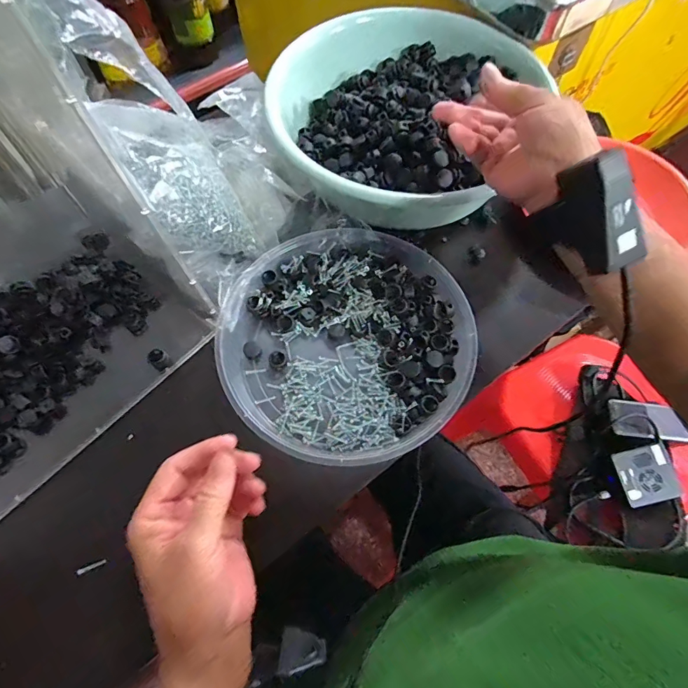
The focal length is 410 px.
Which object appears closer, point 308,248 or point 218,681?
point 218,681

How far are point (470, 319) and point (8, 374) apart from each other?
1.398 feet

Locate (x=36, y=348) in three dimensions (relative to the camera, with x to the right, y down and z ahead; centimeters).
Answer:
(-28.6, 0.4, 38.6)

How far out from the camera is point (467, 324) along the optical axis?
0.390 m

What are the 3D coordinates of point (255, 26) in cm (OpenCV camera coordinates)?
(-23.7, -85.1, 110.9)

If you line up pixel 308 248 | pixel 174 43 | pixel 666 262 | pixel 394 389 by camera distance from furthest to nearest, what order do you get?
pixel 174 43 > pixel 308 248 > pixel 394 389 > pixel 666 262

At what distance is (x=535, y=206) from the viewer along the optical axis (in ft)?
1.010

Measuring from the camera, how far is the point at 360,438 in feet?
1.209

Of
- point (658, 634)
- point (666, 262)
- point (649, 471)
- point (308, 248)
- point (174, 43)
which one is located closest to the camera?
point (658, 634)

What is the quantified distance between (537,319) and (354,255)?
0.200 metres

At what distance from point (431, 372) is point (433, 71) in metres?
0.367

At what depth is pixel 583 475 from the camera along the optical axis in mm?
611

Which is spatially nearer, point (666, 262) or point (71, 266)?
point (666, 262)

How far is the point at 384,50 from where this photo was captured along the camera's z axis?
51.7 centimetres

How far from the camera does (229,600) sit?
24.0 cm

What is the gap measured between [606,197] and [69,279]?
459mm

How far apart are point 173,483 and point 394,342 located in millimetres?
227

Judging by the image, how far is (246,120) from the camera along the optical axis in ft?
1.496

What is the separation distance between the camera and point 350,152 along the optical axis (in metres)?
0.433

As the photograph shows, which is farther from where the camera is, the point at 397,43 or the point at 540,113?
the point at 397,43

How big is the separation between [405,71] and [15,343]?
0.505 metres

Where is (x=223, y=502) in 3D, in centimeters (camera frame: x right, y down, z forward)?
(-7.4, 9.7, 25.3)

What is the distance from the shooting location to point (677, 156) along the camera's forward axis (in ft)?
4.163
